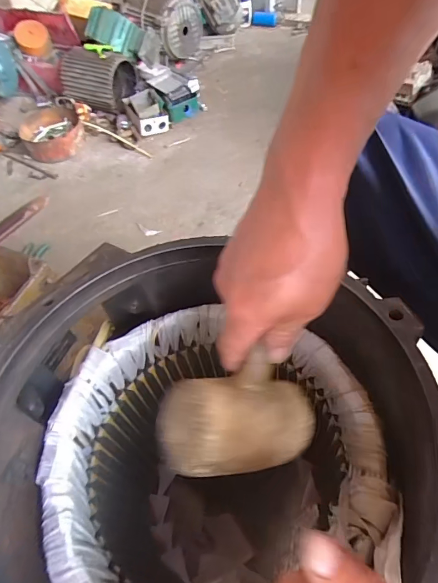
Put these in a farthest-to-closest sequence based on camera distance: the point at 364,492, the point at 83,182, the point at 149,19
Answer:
the point at 149,19, the point at 83,182, the point at 364,492

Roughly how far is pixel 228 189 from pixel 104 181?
389 millimetres

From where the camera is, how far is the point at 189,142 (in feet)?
4.20

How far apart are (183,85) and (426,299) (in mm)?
1199

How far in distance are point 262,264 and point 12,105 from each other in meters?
1.62

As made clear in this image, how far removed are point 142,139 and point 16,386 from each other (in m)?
1.13

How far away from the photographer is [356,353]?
36.6 centimetres

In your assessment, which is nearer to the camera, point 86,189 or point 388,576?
point 388,576

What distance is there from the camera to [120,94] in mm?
1422

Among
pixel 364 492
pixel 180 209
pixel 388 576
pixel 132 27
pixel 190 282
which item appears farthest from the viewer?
pixel 132 27

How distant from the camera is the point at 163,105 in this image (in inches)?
50.18

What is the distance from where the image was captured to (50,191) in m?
1.17

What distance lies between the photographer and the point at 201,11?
5.000ft

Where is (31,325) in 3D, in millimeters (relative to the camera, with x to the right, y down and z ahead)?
(-168, 30, 341)

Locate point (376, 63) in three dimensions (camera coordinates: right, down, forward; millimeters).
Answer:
(82, -119, 197)

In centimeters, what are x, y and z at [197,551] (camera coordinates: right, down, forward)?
(-3.3, 39.7, 57.8)

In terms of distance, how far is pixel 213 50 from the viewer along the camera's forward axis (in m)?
1.64

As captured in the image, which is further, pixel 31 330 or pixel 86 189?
pixel 86 189

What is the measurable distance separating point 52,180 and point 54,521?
1105mm

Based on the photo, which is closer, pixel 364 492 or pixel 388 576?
pixel 388 576

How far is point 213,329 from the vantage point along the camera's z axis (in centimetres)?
44.1

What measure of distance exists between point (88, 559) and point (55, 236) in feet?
3.04

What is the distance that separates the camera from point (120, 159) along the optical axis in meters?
1.24
